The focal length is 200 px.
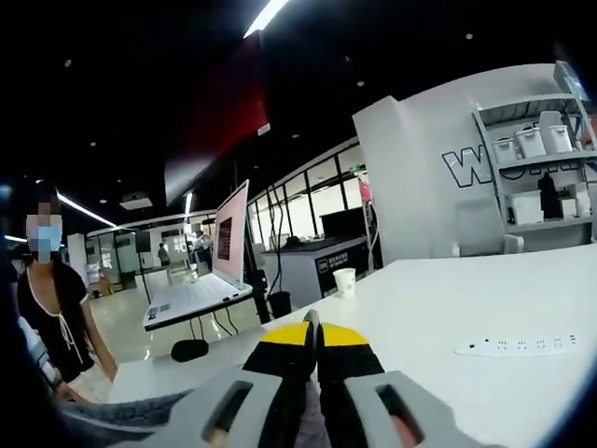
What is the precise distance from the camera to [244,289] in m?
0.400

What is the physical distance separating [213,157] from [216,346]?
1.476 feet

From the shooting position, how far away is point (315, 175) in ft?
14.349

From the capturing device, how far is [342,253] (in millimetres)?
2341

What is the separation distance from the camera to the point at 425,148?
2.013m

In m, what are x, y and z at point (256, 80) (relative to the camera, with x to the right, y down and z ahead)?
(-0.109, -0.307, 0.295)

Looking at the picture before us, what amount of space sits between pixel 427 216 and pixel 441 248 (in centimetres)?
43.6

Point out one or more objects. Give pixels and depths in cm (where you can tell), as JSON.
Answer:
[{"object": "paper cup", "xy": [344, 282], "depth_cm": 59.2}, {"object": "power strip", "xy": [522, 345]}]

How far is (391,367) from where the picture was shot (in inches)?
9.45

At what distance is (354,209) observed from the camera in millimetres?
3289

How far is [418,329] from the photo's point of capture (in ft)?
1.055

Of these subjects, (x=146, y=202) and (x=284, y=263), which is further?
(x=146, y=202)

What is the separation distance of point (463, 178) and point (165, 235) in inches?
296.59

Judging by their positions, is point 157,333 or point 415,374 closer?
point 415,374

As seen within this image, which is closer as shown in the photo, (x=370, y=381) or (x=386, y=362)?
(x=370, y=381)

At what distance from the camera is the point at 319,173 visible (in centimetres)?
426.8

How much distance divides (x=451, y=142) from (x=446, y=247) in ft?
4.267

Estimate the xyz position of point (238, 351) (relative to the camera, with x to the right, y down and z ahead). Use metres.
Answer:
(-0.159, 0.261, 0.358)
